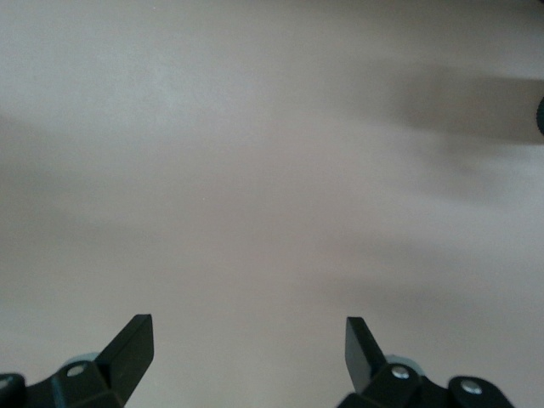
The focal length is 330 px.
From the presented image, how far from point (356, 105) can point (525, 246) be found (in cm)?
36.1

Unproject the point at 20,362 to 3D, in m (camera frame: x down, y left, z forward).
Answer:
(0.303, 0.487, 0.628)

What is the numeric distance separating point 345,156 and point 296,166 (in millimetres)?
81

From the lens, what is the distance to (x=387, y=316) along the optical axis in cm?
56.8

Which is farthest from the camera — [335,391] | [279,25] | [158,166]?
[335,391]

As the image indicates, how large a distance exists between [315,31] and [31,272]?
0.648 m

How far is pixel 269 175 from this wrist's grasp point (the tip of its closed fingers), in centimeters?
39.4

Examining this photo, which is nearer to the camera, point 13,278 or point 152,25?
point 152,25

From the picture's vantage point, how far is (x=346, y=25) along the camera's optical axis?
0.500 m

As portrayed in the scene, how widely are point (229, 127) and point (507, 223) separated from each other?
0.480 meters

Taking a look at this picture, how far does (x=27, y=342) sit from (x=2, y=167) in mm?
333

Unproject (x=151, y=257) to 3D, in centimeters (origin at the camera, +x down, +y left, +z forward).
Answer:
(9.1, 21.6, 57.8)

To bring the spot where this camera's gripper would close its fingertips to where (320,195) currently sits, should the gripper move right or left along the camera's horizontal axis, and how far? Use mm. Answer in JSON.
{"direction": "right", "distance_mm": 86}

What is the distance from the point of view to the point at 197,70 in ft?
1.719

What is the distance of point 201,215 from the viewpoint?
56.1 centimetres

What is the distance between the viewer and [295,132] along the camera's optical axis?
52.9 cm

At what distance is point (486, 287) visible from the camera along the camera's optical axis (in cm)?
54.9

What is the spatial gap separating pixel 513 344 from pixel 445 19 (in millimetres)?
547

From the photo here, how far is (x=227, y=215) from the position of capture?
0.558 meters

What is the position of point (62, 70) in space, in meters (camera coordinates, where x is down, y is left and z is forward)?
(-0.222, 0.349, 0.537)

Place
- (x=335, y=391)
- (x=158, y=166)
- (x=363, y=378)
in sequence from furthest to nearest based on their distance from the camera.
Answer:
(x=335, y=391)
(x=158, y=166)
(x=363, y=378)

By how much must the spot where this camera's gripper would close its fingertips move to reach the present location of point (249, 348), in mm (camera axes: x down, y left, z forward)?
(201, 34, 430)

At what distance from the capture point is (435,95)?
50.7 centimetres

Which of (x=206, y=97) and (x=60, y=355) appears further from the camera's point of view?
(x=60, y=355)

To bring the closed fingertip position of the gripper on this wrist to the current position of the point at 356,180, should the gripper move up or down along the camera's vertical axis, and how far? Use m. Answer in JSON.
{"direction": "up", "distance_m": 0.100}

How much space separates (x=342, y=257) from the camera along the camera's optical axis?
55.7 cm

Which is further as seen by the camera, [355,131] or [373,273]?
[373,273]
